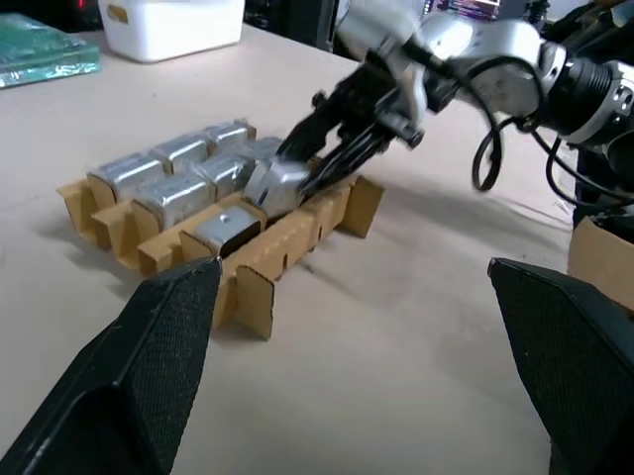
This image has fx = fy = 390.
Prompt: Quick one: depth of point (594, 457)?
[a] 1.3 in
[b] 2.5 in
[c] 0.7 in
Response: b

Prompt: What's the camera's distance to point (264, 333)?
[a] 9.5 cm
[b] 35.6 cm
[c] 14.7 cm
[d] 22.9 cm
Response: d

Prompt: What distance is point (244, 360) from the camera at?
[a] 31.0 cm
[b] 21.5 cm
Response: b

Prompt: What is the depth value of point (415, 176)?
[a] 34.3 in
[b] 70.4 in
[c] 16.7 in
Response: c

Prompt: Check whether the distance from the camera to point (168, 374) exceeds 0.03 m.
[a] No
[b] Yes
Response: b

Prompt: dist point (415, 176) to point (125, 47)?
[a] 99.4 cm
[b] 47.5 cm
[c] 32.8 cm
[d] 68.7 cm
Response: b

